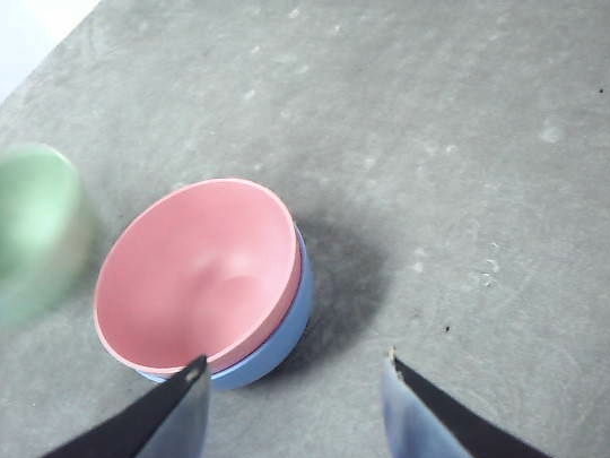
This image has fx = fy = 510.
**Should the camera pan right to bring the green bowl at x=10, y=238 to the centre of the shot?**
no

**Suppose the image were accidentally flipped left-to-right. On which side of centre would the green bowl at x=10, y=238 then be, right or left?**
right

